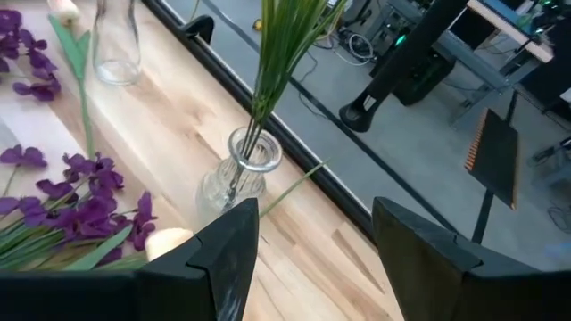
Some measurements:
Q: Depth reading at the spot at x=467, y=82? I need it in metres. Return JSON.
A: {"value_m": 3.09}
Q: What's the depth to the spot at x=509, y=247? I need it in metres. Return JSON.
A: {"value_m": 2.11}
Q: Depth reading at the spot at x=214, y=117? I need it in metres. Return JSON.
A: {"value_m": 0.44}
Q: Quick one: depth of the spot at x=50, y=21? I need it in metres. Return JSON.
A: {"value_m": 0.41}
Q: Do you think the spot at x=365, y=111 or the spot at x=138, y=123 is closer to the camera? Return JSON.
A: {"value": "spot at x=138, y=123"}
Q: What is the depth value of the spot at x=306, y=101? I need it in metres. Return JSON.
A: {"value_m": 2.09}
